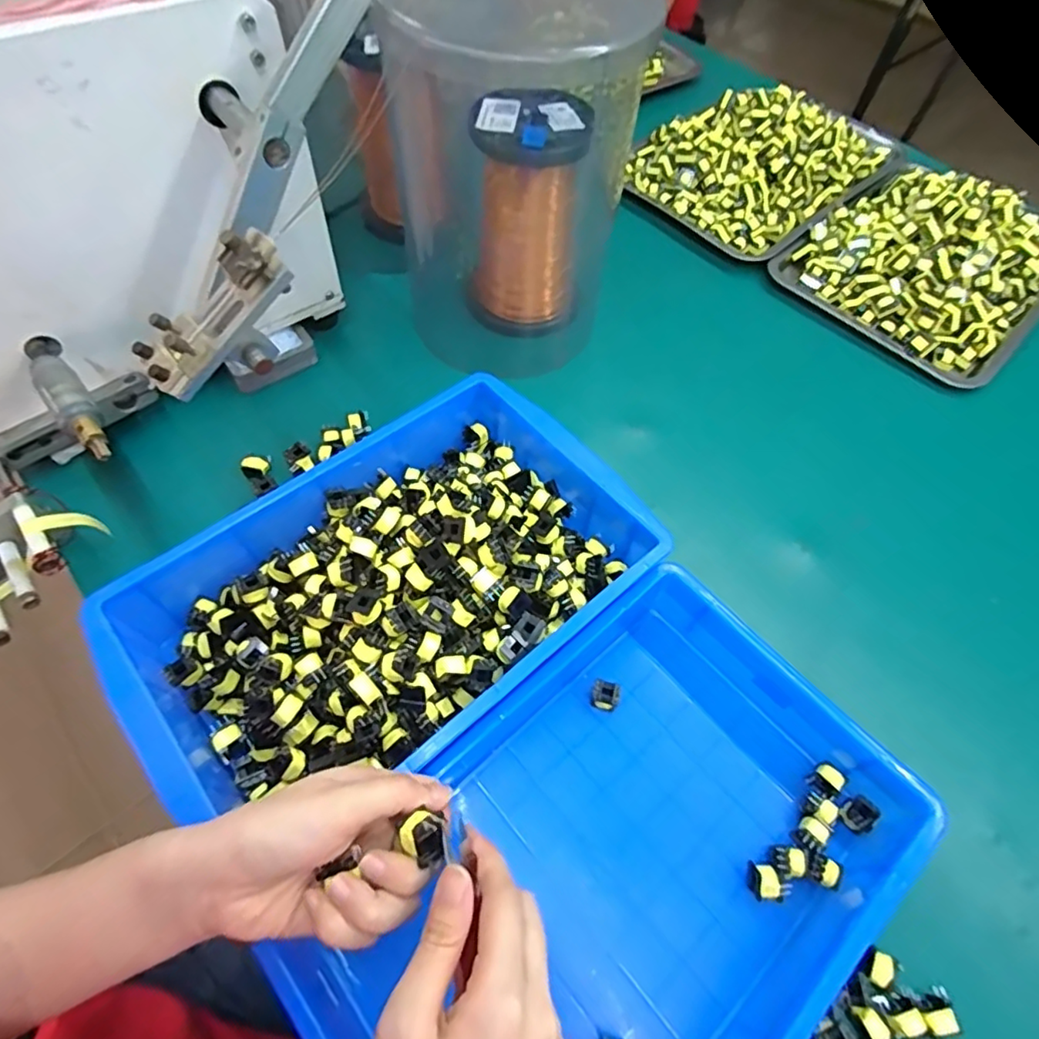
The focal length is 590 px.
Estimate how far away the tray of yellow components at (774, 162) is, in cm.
81.6
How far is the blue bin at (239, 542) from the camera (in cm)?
44.2
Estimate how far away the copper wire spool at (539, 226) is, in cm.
61.7
